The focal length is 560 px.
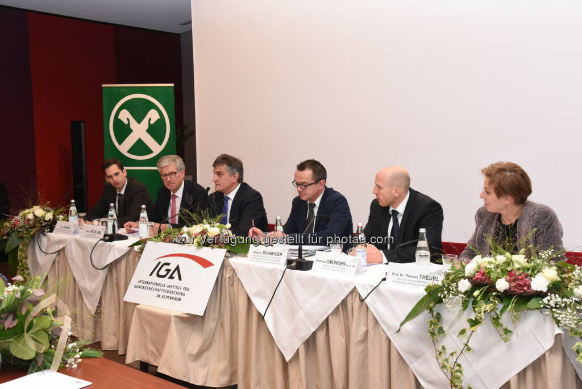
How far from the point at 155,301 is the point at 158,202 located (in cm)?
178

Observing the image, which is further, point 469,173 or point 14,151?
point 14,151

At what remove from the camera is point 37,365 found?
151cm

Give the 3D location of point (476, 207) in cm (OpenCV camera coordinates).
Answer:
(136, 10, 409)

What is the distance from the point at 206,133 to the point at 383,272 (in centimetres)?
405

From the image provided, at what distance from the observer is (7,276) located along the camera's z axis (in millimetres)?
6176

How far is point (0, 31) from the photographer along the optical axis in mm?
6809

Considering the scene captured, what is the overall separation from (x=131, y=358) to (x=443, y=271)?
74.6 inches

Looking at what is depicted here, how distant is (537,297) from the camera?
6.04ft

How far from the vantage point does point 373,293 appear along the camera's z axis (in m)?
2.30

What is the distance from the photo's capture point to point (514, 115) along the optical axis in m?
3.84

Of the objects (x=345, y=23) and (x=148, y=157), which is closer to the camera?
(x=345, y=23)

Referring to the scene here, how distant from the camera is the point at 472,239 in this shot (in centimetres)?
288

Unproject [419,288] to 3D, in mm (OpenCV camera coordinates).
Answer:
(505, 367, 2189)

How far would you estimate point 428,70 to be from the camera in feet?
14.0

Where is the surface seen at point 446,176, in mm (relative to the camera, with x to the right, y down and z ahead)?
(1174, -139, 4211)

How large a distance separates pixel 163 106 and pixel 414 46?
278 centimetres

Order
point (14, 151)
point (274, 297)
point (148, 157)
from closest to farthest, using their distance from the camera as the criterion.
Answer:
point (274, 297), point (148, 157), point (14, 151)

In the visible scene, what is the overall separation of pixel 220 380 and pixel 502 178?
1.74 metres

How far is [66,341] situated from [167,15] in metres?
6.13

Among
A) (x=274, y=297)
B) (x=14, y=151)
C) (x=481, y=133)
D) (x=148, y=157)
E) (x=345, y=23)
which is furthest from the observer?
(x=14, y=151)

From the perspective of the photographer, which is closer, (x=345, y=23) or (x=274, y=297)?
(x=274, y=297)

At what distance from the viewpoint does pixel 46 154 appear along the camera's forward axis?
7.28m
